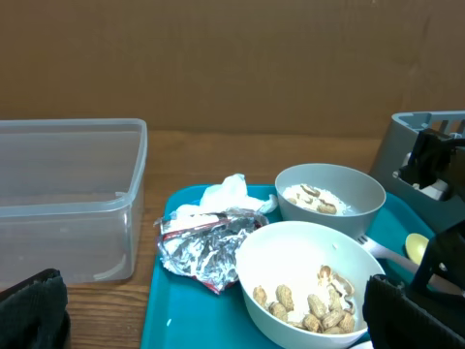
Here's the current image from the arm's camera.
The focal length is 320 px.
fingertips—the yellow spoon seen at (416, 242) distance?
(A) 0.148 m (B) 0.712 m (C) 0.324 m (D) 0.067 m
(C) 0.324 m
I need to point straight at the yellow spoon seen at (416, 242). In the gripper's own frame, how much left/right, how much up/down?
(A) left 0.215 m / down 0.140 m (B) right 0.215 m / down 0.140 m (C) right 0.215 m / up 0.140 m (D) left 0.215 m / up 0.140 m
(B) right 0.215 m / down 0.140 m
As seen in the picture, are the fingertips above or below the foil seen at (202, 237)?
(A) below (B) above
(A) below
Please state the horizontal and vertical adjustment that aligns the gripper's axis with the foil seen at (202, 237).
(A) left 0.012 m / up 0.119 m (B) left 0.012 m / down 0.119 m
(B) left 0.012 m / down 0.119 m
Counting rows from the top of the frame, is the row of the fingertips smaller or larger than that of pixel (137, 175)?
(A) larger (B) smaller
(A) larger
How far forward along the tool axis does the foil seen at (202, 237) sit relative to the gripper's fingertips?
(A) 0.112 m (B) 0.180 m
(B) 0.180 m
